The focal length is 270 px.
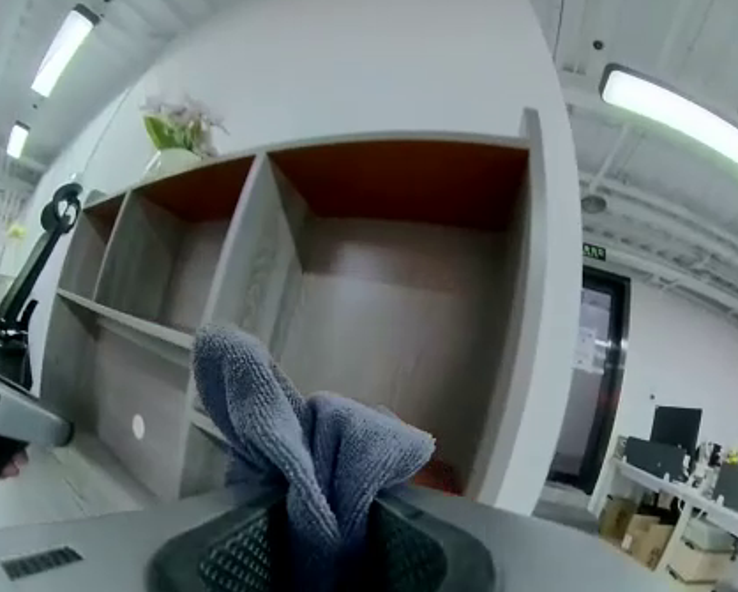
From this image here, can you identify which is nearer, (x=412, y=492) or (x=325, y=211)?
(x=412, y=492)

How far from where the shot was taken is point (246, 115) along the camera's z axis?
487 mm

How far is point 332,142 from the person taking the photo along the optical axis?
23.4cm

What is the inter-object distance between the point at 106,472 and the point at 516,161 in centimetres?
78.1

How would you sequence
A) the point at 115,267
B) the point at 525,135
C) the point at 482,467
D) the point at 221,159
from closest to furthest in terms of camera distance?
the point at 482,467
the point at 525,135
the point at 221,159
the point at 115,267

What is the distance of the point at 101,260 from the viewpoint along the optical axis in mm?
497

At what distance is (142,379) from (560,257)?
69.5 centimetres

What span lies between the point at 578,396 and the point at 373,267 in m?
3.086

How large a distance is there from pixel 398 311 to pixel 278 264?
15.2cm

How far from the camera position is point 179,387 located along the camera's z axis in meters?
0.355

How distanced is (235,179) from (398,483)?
0.366 metres

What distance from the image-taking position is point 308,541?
6.2 centimetres

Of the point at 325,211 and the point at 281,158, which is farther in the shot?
the point at 325,211

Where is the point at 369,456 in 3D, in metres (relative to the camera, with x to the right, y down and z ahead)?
(0.001, 0.052, 0.076)

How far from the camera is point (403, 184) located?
0.275 meters

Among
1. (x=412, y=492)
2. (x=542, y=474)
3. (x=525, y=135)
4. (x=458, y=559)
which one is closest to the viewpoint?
(x=458, y=559)

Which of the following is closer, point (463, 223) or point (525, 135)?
point (525, 135)

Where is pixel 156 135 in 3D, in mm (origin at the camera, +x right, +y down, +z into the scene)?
(-346, -295, 350)

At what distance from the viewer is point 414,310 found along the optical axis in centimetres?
30.7

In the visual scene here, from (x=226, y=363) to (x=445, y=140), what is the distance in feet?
0.731

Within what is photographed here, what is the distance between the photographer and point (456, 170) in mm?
236

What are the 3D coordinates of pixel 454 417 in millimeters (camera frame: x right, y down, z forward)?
(93, 124, 257)

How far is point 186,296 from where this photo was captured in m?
0.413
